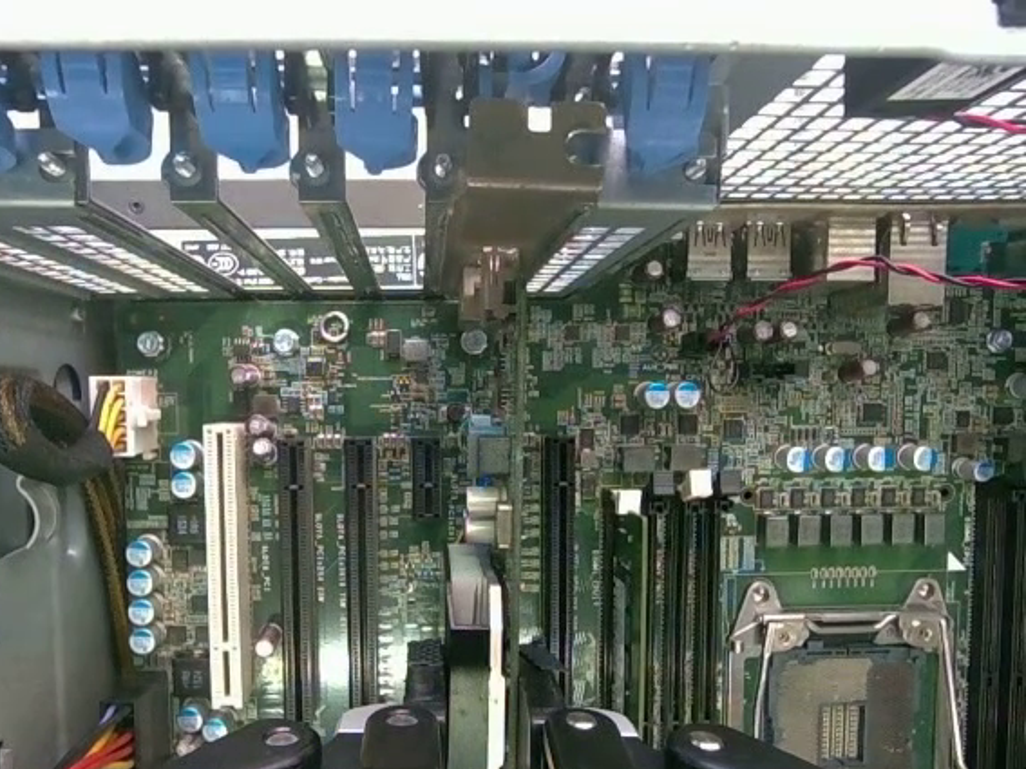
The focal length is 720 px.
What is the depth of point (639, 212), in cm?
11.8
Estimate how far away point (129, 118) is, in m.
0.100
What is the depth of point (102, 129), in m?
0.100
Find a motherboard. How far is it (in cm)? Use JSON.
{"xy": [726, 523], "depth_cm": 22.9}
